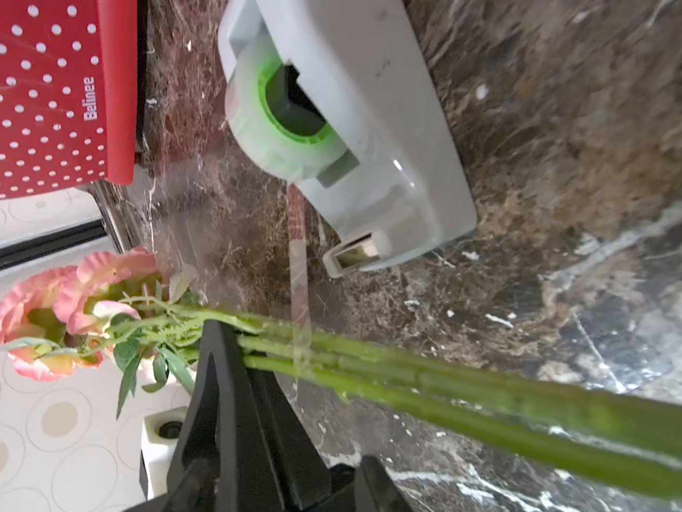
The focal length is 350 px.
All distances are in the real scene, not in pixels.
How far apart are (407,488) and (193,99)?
0.306 m

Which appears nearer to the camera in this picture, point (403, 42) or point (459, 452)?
point (403, 42)

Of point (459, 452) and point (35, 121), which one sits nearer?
point (459, 452)

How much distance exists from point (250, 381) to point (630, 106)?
14.8cm

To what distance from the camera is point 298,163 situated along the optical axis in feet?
0.430

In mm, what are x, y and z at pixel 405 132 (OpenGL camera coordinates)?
(21, 40, -129)

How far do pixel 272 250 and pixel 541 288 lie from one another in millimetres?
171

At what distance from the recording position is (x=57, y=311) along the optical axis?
17.7cm

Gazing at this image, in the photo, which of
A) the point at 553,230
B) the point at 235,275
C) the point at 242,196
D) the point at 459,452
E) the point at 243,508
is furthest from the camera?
the point at 235,275

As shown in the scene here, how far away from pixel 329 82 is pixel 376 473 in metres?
0.108

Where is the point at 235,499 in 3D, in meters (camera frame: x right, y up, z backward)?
(-0.037, -0.079, -0.113)

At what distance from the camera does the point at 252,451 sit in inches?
4.91

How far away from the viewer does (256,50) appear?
0.125m

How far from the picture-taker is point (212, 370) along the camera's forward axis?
0.496ft

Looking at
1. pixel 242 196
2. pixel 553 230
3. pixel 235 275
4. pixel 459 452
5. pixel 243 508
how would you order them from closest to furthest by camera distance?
pixel 243 508 < pixel 553 230 < pixel 459 452 < pixel 242 196 < pixel 235 275

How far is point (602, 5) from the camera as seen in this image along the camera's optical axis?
0.108 meters

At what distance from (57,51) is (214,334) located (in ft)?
0.825

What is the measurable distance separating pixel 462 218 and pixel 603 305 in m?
0.051

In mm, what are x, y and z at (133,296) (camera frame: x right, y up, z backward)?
(-129, -23, -199)

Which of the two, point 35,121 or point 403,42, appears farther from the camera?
point 35,121

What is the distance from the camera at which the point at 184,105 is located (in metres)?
0.279

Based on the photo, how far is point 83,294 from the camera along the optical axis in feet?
0.596

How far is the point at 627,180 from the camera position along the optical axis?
116 mm
